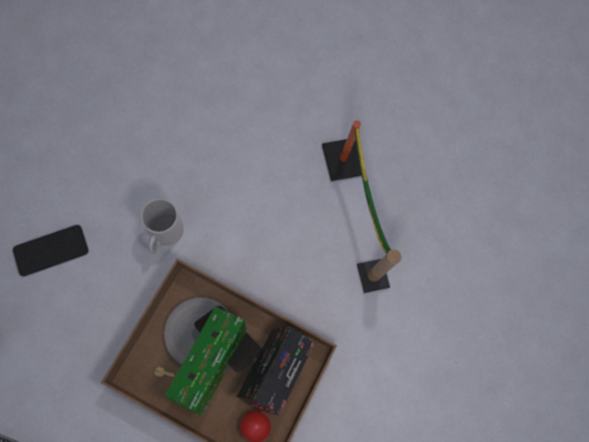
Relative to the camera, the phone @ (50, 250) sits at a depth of 1.28 m.
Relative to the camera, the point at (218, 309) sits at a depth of 1.17 m.
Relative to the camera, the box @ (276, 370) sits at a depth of 1.09 m.
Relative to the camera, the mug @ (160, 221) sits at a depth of 1.32 m.
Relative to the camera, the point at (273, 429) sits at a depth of 1.21 m.
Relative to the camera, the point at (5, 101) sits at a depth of 1.39 m.
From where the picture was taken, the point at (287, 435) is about 1.20 m away.
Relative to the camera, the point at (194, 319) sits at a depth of 1.26 m.
